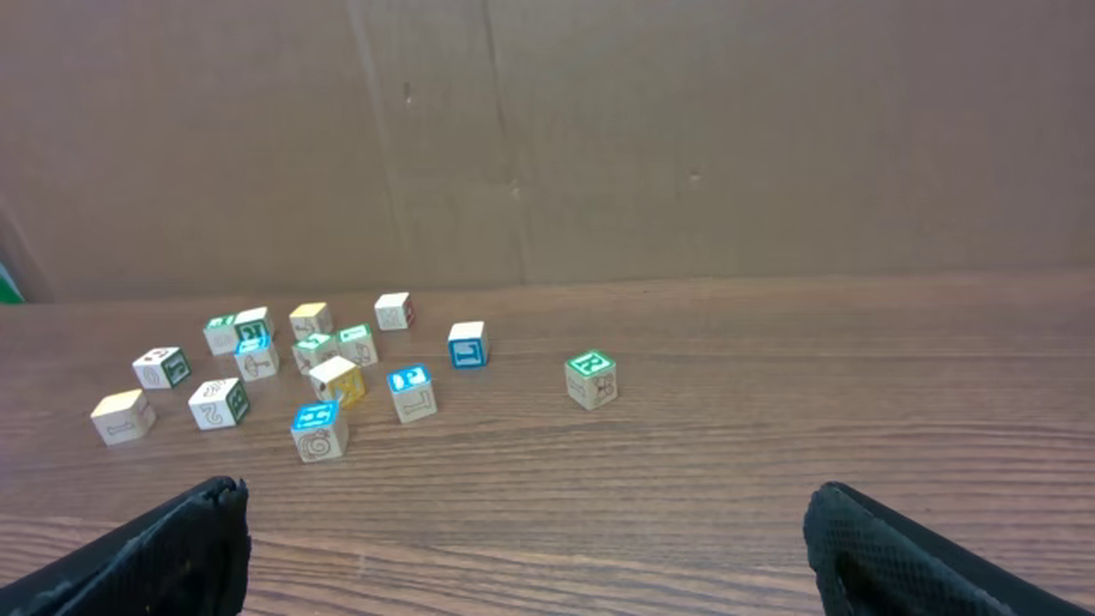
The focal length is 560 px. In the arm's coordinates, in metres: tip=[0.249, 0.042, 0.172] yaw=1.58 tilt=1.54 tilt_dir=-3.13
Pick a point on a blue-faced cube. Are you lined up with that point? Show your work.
Blue-faced cube: at (320, 433)
Going straight down, the gripper lands: below the picture
Offset right in the picture ~ -0.181 m
Offset up in the picture ~ 0.241 m
Picture right, in the arm's axes = (cos(yaw), sin(yaw)) = (cos(1.58), sin(1.58)) = (-0.009, 1.000)
Picture up, in the arm's axes = (-sin(yaw), cos(yaw)) = (-1.000, -0.009)
Move = offset right * picture right + offset up * picture up = -0.181 * (-0.009, 1.000) + 0.241 * (-1.000, -0.009) = (-0.239, -0.183) m
New position = tip + move = (0.249, 0.042) + (-0.239, -0.183) = (0.010, -0.141) m
Length of the move = sqrt((-0.239)**2 + (-0.183)**2) = 0.301 m
Lined up (within 0.02 m)? 0.301 >= 0.02, so no
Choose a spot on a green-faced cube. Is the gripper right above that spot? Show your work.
Green-faced cube: at (591, 368)
Going straight down, the gripper lands: below the picture
Offset right in the picture ~ 0.015 m
Offset up in the picture ~ 0.284 m
Picture right, in the arm's axes = (cos(yaw), sin(yaw)) = (cos(1.58), sin(1.58)) = (-0.009, 1.000)
Picture up, in the arm's axes = (-sin(yaw), cos(yaw)) = (-1.000, -0.009)
Move = offset right * picture right + offset up * picture up = 0.015 * (-0.009, 1.000) + 0.284 * (-1.000, -0.009) = (-0.284, 0.012) m
New position = tip + move = (0.249, 0.042) + (-0.284, 0.012) = (-0.035, 0.054) m
Length of the move = sqrt((-0.284)**2 + 0.012**2) = 0.284 m
Lined up (within 0.02 m)? 0.284 >= 0.02, so no
